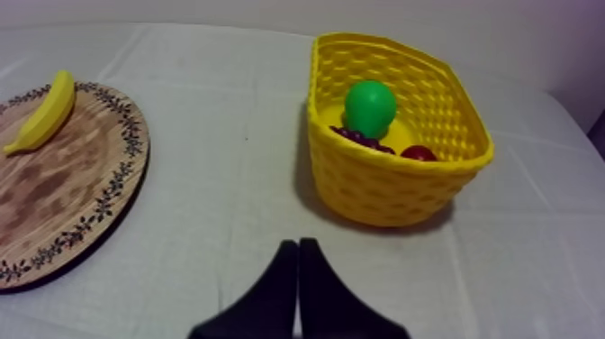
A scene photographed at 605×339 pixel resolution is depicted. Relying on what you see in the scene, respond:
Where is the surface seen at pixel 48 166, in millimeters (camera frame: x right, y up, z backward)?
(-290, 5, -303)

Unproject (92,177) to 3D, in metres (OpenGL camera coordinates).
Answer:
(-0.224, -0.006, -0.306)

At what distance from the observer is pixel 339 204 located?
1.007 ft

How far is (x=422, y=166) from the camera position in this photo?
245 millimetres

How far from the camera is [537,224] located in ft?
1.255

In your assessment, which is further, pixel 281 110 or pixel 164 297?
pixel 281 110

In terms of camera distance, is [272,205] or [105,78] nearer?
[272,205]

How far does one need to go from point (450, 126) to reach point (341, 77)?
14.4 cm

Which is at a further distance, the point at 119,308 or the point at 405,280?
the point at 405,280

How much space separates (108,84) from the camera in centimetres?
41.7

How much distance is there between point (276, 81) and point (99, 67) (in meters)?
0.278

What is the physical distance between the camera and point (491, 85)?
64.1 centimetres

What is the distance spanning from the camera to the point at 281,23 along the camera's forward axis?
1.963 feet

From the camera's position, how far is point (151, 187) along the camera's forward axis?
318 mm

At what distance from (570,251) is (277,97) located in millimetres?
445

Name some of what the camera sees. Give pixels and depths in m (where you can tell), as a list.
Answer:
- green pear [369,107]: 0.380 m
- small red fruit [418,153]

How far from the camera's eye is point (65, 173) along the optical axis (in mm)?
302

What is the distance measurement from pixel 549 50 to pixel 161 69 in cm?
79.2
